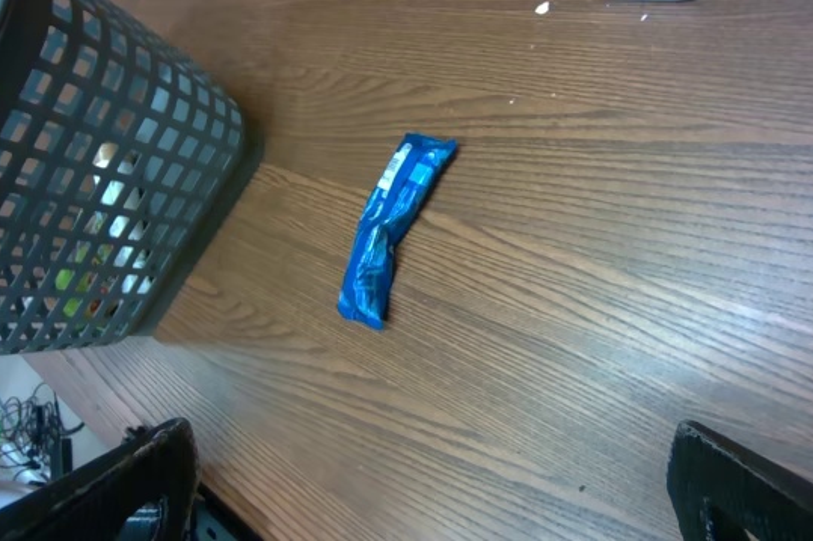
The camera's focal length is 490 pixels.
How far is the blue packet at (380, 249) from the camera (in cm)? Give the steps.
Actual size ≈ 18.3 cm
Edge pixels: (352, 319), (426, 137)
Size in the image = √((426 - 352)² + (319 - 137)²) = 196 px
Depth = focal length · actual size / size in the image = 490 · 18.3 / 196 = 45.8 cm
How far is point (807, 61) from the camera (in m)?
0.331
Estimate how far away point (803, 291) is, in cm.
31.1
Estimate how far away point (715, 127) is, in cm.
35.2
